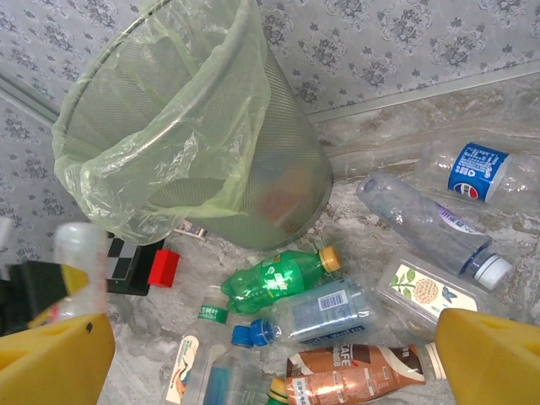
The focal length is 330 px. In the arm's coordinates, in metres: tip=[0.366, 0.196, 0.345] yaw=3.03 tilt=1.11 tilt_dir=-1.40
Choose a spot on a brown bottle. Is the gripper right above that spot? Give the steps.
Brown bottle: at (354, 375)
Going straight down, the gripper lands at: (433, 395)
Offset right in the picture ≈ -0.061 m
Offset up in the picture ≈ 0.017 m
Picture right, in the arm's axes = (cos(yaw), sin(yaw)) = (cos(3.03), sin(3.03)) = (-0.994, 0.111)
Picture up, in the arm's axes = (-sin(yaw), cos(yaw)) = (-0.111, -0.994)
Move = offset right × picture right + offset up × picture up = -0.061 × (-0.994, 0.111) + 0.017 × (-0.111, -0.994) = (0.059, -0.024) m
Target = tip + move = (0.366, 0.196) + (0.059, -0.024) = (0.425, 0.172) m
Length of the move = √(0.059² + (-0.024)²) = 0.064 m
Lined up (within 0.02 m)? 0.064 ≥ 0.02, so no
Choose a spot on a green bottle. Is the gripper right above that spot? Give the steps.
Green bottle: at (279, 278)
Going straight down, the gripper lands at: (433, 395)
Offset right in the picture ≈ -0.136 m
Offset up in the picture ≈ 0.130 m
Picture right, in the arm's axes = (cos(yaw), sin(yaw)) = (cos(3.03), sin(3.03)) = (-0.994, 0.111)
Picture up, in the arm's axes = (-sin(yaw), cos(yaw)) = (-0.111, -0.994)
Move = offset right × picture right + offset up × picture up = -0.136 × (-0.994, 0.111) + 0.130 × (-0.111, -0.994) = (0.121, -0.144) m
Target = tip + move = (0.366, 0.196) + (0.121, -0.144) = (0.487, 0.052) m
Length of the move = √(0.121² + (-0.144)²) = 0.188 m
Lined up (within 0.02 m)? 0.188 ≥ 0.02, so no
